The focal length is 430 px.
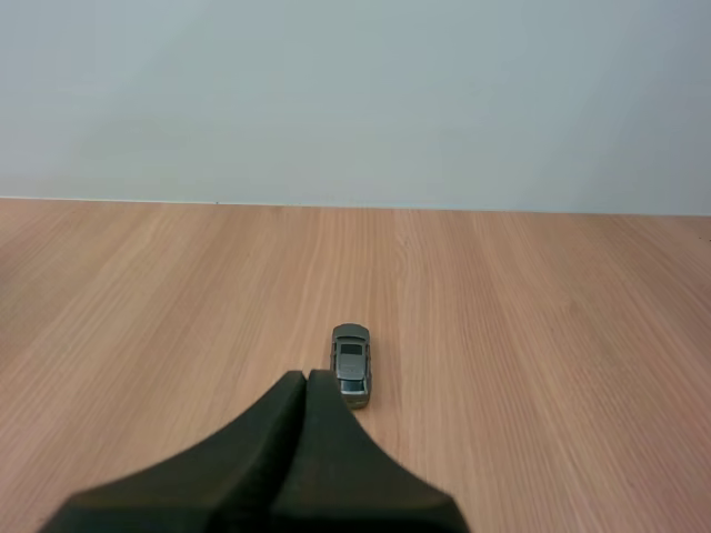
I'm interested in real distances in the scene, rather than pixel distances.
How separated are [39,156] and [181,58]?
0.21 m

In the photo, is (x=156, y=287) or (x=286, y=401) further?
(x=156, y=287)

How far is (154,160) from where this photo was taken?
0.47m

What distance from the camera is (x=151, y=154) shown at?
0.47 meters

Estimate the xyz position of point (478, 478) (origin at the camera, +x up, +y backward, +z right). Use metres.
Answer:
(-0.112, -0.230, 0.065)

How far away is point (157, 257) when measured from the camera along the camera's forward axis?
402mm

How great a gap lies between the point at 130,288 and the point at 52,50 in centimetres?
24.9

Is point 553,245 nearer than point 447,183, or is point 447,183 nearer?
point 553,245

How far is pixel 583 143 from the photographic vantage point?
43.9 centimetres

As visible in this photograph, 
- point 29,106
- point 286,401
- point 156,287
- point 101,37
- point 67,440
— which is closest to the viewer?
point 286,401

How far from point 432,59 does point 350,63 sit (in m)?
0.08

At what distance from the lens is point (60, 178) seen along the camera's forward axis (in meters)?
0.49

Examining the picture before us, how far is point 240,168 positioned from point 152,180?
0.10 m

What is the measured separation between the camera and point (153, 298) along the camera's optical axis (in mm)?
353

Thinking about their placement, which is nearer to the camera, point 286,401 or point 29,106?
point 286,401

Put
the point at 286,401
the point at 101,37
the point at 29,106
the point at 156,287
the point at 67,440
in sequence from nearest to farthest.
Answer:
the point at 286,401, the point at 67,440, the point at 156,287, the point at 101,37, the point at 29,106

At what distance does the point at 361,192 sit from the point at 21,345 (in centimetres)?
33.3

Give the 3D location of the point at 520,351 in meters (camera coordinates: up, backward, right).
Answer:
(-0.058, -0.308, 0.116)

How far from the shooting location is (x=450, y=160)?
17.91 inches

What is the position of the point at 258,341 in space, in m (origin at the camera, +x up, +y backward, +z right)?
(-0.051, -0.314, -0.073)

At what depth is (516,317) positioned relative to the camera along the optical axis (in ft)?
1.11

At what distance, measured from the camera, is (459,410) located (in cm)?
26.6

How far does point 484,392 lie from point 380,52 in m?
0.31
